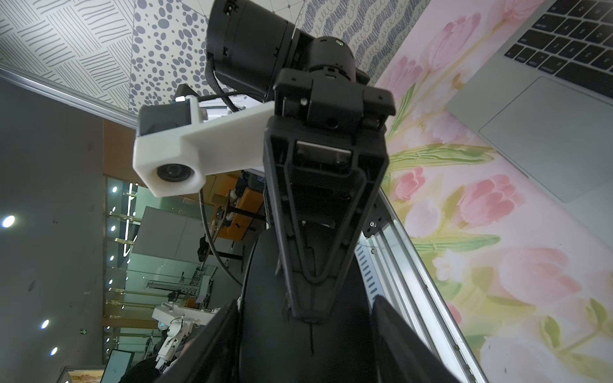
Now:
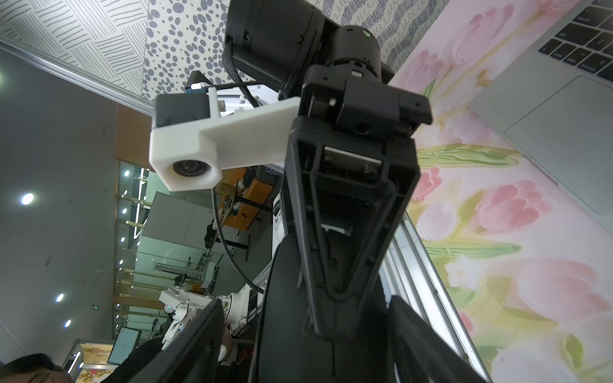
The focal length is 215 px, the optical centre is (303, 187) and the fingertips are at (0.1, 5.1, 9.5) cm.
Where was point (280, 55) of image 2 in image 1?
[258, 66]
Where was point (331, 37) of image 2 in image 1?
[307, 48]
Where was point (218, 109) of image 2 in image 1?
[200, 116]
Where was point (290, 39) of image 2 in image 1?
[267, 52]
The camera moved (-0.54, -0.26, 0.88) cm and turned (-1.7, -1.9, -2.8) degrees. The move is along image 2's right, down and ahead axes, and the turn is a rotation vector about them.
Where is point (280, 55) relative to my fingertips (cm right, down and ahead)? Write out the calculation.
Same point in image 1: (258, 66)
Lens distortion: small
With the camera's turn undone = (258, 66) rotated by (1.7, 1.9, 2.8) degrees = (271, 56)
Disparity in x = 271 - 280 = -9 px, too small to triangulate
Depth ≈ 16.1 cm
Right of the camera ≈ -1.7 cm
Down from the camera ≈ -9.2 cm
From the fingertips = (right, down, depth) - fingertips = (-1.7, -9.2, 16.1) - (0.1, 5.1, 9.5) = (-1.8, -14.3, 6.6) cm
Would closing now pinch that exact spot? no
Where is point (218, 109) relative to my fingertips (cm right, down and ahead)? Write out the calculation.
Same point in image 1: (200, 116)
Lens distortion: small
With the camera's turn undone = (200, 116) rotated by (1.7, 1.9, 2.8) degrees = (211, 105)
Disparity in x = 211 - 218 = -7 px, too small to triangulate
Depth ≈ 12.4 cm
Right of the camera ≈ -4.9 cm
Down from the camera ≈ -4.2 cm
From the fingertips = (right, down, depth) - fingertips = (-4.9, -4.2, 12.4) - (0.1, 5.1, 9.5) = (-5.0, -9.3, 2.9) cm
Would closing now pinch that exact spot? no
